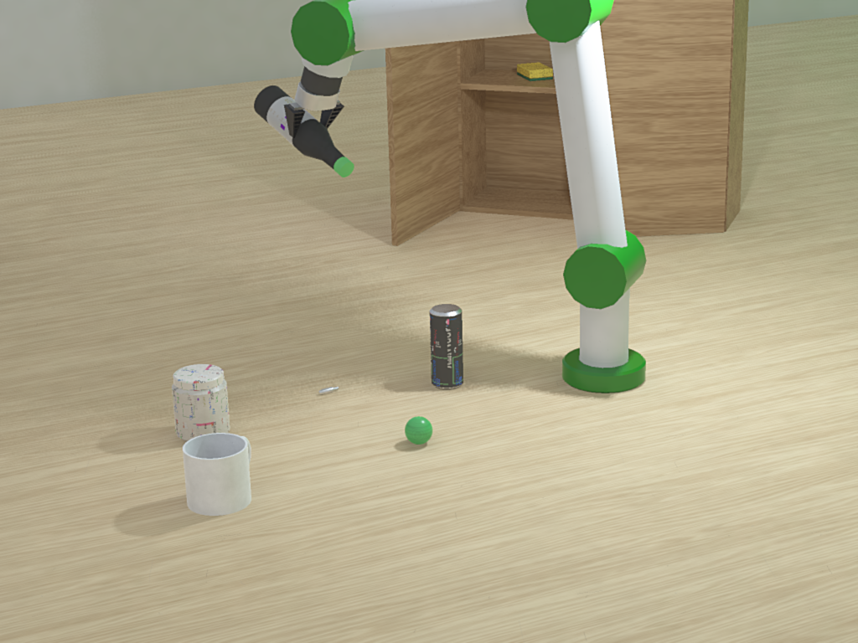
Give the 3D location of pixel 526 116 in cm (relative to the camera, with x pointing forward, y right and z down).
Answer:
(368.5, 22.4, -47.1)

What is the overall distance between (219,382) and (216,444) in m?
0.180

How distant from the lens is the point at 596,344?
260.3 cm

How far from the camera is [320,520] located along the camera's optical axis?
220.0 centimetres

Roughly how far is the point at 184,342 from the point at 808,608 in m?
1.328

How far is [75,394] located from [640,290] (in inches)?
43.03

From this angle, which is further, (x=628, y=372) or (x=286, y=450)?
(x=628, y=372)

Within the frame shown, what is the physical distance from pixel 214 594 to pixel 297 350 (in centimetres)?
86.1

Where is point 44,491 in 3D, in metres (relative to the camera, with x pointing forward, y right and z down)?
(2.307, -0.553, 0.245)

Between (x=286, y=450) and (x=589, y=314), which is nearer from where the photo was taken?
(x=286, y=450)

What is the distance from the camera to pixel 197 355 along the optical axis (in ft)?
9.223

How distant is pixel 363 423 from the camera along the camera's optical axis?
251.1cm

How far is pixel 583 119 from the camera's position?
2.487m

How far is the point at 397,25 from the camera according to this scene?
2542 millimetres

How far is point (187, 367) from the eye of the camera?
2474 millimetres

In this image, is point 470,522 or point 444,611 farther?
point 470,522

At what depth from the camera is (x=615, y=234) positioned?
100.21 inches
